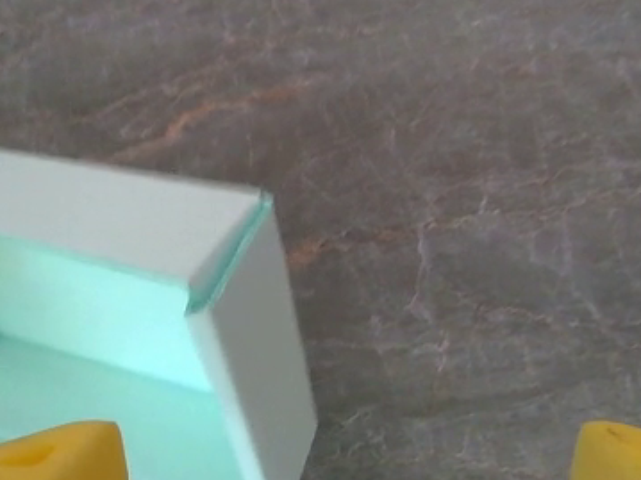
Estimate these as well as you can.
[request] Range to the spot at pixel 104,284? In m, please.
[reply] 0.241 m
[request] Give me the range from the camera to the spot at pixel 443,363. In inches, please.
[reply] 12.9 in
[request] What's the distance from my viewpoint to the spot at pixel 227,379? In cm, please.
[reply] 17.9 cm
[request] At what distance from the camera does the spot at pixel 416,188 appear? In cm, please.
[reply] 36.0 cm
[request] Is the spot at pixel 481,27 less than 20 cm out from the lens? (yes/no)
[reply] no
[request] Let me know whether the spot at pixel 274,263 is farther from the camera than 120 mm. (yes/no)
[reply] yes
